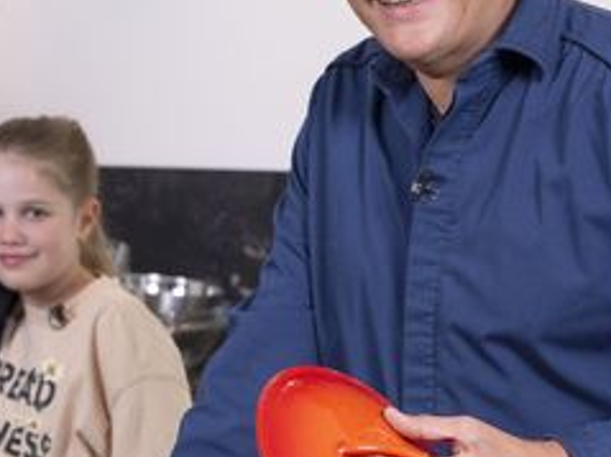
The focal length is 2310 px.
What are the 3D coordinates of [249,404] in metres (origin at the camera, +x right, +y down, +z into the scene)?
(-0.05, 0.16, 2.08)

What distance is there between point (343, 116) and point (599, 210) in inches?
11.2

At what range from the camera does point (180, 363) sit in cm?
280

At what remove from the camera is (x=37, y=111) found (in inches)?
153

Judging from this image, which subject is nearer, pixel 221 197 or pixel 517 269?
pixel 517 269

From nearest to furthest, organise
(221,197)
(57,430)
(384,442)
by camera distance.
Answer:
(384,442) < (57,430) < (221,197)

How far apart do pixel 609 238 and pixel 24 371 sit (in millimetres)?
1016

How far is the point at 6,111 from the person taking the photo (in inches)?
153

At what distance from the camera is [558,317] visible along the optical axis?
196cm

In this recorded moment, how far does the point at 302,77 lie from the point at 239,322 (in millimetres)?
1690

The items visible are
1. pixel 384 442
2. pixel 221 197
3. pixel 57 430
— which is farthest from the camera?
pixel 221 197

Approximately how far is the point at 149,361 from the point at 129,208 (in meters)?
1.16

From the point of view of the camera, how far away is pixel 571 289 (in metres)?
1.95

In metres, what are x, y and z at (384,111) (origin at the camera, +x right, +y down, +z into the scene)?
(0.07, -0.11, 2.09)

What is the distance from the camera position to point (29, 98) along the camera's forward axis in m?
3.89

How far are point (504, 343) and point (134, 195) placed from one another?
6.46 feet

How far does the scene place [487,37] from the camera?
1988mm

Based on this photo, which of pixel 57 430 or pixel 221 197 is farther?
pixel 221 197

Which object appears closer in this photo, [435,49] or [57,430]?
[435,49]

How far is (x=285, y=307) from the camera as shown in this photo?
84.1 inches

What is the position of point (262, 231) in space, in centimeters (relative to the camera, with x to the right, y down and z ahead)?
(-7, 0, 385)

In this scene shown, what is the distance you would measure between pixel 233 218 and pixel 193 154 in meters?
0.13

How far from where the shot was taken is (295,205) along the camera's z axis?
84.9 inches
